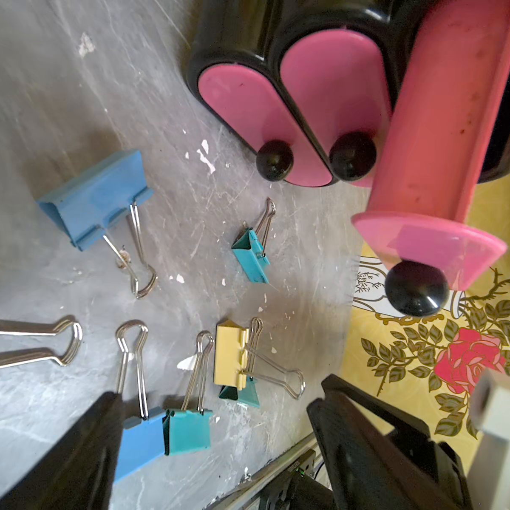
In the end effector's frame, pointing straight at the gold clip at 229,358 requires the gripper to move down.
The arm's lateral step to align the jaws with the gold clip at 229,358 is 0.010 meters right.
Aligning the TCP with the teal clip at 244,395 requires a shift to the right.
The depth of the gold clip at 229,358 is 0.252 meters.
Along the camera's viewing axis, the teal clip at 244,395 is 0.274 meters out.
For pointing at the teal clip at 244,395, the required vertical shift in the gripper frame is down.
